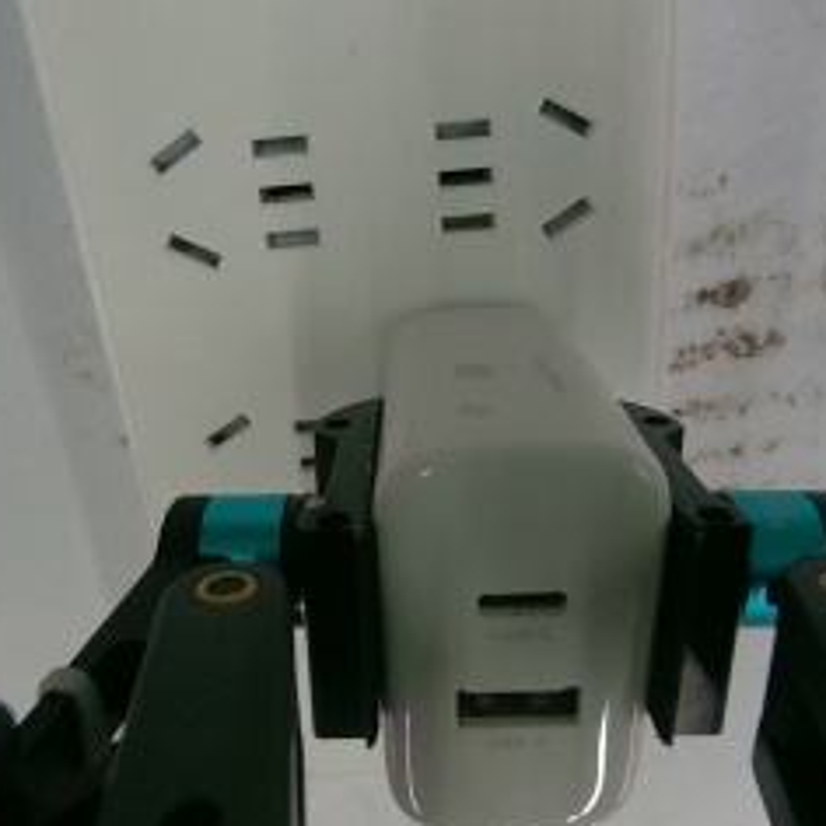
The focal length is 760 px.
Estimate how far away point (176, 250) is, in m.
0.11
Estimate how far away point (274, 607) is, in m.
0.07
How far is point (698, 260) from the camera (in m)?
0.14
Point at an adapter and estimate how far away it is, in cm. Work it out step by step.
Location: (523, 495)
Opposite edges: (383, 568), (659, 568)
Span in the image = 659 − 383 = 276 px
Physical span ≈ 2.8 cm
Distance = focal length × physical span ÷ span in the image = 760 × 2.8 ÷ 276 = 7.7 cm
